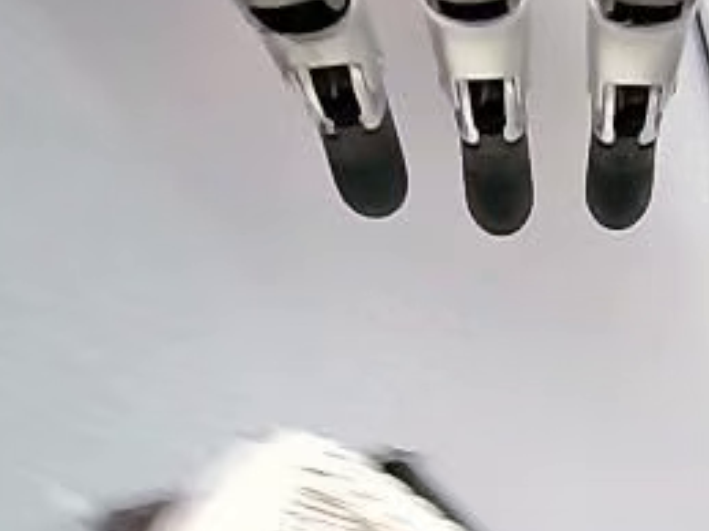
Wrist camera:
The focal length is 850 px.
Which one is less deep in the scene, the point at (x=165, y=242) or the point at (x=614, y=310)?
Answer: point at (x=165, y=242)
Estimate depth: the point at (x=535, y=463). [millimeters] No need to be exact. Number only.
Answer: 741
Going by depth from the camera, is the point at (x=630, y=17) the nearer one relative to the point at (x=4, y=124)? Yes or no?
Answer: Yes
